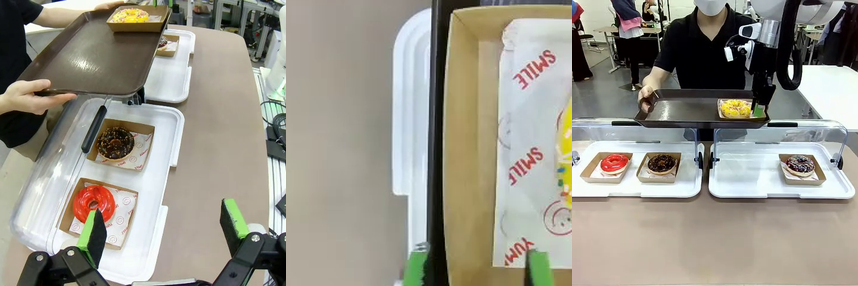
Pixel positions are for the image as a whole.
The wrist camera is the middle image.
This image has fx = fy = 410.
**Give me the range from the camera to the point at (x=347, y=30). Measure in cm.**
40.5

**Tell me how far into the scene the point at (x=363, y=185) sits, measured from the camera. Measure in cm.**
43.2

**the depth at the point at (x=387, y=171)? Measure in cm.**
42.4

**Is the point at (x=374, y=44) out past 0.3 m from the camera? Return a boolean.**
true

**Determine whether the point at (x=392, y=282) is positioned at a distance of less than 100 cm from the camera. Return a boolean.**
true

